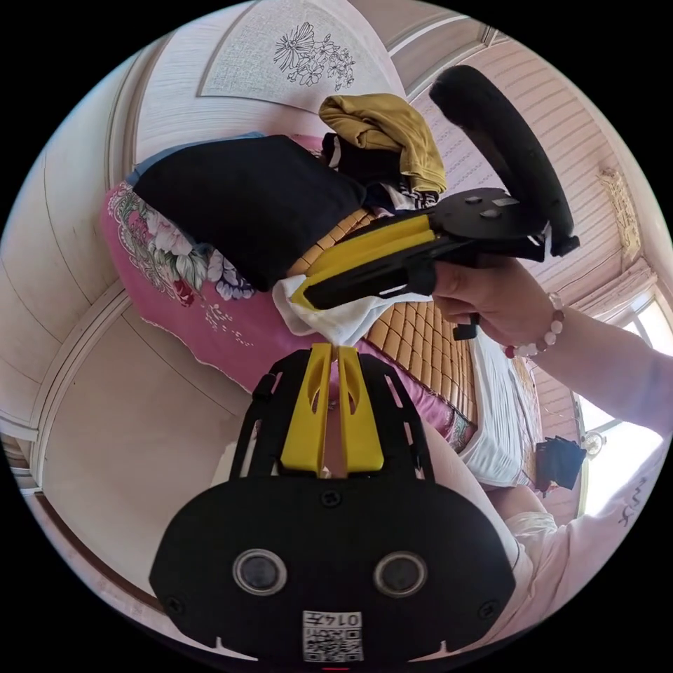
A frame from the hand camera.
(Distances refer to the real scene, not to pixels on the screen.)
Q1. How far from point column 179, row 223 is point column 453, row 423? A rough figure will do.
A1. The 3D distance between point column 453, row 423 and point column 179, row 223 comes to 0.53 metres.

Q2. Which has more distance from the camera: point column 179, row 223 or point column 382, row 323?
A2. Of point column 382, row 323 and point column 179, row 223, the more remote from the camera is point column 382, row 323.

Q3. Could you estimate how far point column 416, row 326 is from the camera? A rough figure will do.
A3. The camera sees point column 416, row 326 at a depth of 0.34 metres.

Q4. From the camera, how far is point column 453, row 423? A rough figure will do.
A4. Point column 453, row 423 lies at roughly 0.32 metres from the camera.

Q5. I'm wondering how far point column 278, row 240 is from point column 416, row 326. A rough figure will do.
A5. Going straight from point column 416, row 326 to point column 278, row 240 covers 0.27 metres.

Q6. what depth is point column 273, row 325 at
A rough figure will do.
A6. The depth of point column 273, row 325 is 0.24 metres.

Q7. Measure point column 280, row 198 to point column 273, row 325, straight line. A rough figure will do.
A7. Measured point to point, point column 280, row 198 and point column 273, row 325 are 0.18 metres apart.

